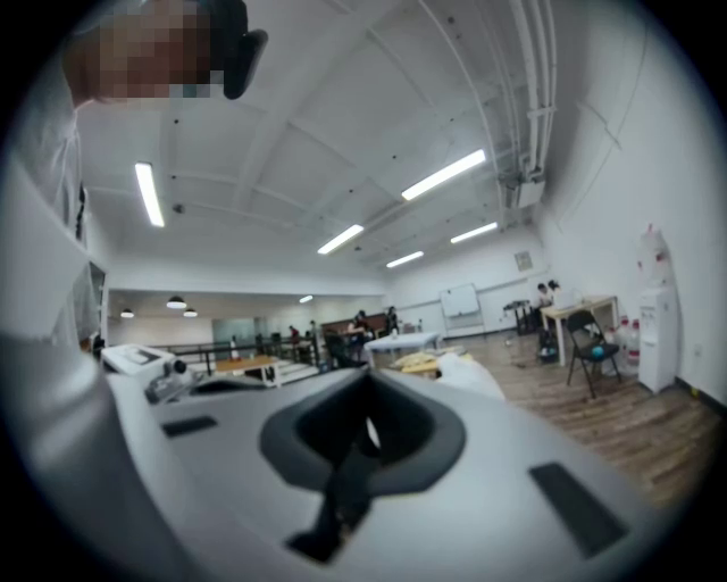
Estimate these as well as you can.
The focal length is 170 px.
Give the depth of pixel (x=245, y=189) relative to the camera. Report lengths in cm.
255.2
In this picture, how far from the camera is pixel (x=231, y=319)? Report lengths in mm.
7589
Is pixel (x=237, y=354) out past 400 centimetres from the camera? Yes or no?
yes
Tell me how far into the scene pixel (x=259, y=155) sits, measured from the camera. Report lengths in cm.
202.5
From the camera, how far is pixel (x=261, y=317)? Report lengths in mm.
8725
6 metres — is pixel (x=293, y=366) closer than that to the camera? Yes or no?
yes
